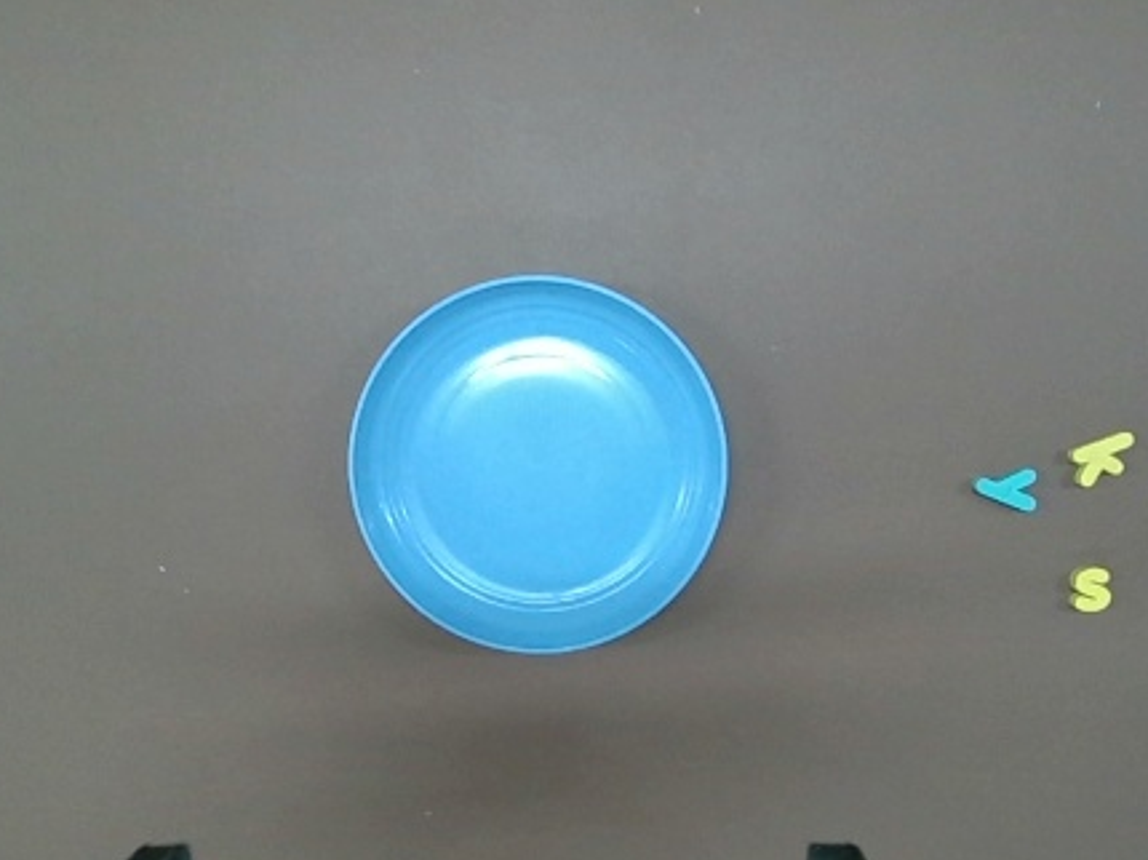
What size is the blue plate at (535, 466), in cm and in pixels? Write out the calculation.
True size ≈ 19.8 cm
Edges: (348, 464), (730, 464)
Size in the image = 730 - 348 = 382 px
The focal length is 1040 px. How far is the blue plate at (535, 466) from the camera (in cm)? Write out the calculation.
Depth = focal length · true size / size in the image = 1040 · 19.8 / 382 = 53.9 cm
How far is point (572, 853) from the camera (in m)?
0.586
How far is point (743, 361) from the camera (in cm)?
55.7
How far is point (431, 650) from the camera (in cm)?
57.4
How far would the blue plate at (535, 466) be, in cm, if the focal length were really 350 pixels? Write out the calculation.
Depth = focal length · true size / size in the image = 350 · 19.8 / 382 = 18.1 cm
